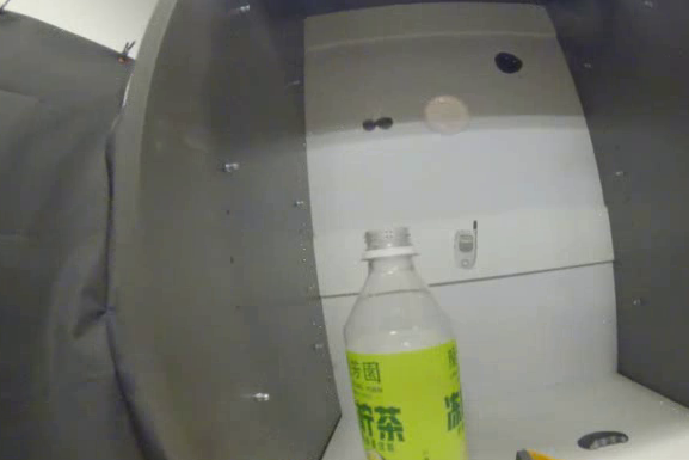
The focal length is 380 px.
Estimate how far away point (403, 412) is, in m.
0.190
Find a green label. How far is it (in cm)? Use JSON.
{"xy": [405, 385], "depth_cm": 19.1}
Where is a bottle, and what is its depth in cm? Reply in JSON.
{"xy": [399, 337], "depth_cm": 19.7}
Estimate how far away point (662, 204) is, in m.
0.320
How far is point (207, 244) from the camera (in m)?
0.201
